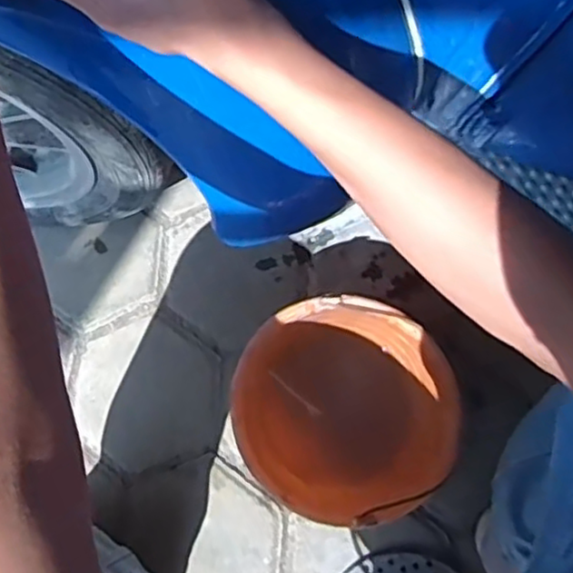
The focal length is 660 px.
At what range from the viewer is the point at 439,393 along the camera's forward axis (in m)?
0.813

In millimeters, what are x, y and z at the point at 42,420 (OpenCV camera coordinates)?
(-92, 50, 246)

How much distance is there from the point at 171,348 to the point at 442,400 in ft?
1.146

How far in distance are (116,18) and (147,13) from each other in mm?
18

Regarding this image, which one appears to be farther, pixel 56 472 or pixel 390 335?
pixel 390 335

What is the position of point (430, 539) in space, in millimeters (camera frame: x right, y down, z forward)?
(173, 310, 910)

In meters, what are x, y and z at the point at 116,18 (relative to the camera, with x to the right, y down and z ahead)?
(-0.097, -0.154, 0.356)

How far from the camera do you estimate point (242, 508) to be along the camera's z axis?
34.69 inches

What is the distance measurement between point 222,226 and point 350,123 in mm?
332

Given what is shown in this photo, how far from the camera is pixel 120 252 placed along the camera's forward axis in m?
0.917

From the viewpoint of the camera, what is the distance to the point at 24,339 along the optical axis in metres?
0.256

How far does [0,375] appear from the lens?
0.784 feet

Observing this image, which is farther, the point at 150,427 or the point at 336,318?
the point at 150,427

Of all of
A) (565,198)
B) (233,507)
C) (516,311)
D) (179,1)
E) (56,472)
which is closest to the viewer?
(56,472)

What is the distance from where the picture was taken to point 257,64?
0.371m

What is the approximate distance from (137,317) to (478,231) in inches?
24.23

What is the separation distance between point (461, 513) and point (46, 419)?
2.523 feet

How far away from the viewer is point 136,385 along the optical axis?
898mm

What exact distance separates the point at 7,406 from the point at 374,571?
0.739m

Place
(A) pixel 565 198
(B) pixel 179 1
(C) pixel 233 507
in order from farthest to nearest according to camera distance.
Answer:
(C) pixel 233 507, (A) pixel 565 198, (B) pixel 179 1

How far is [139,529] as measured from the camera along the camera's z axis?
872 mm

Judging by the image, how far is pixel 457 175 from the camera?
381 mm

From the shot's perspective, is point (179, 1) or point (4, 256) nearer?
point (4, 256)
